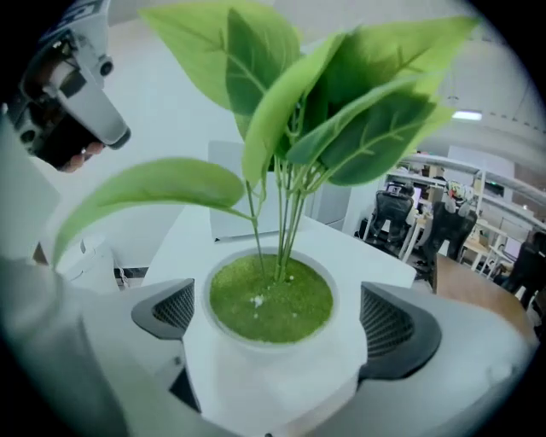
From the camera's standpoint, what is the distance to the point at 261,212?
346 mm

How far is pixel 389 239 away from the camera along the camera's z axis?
136.5cm

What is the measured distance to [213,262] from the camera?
251mm
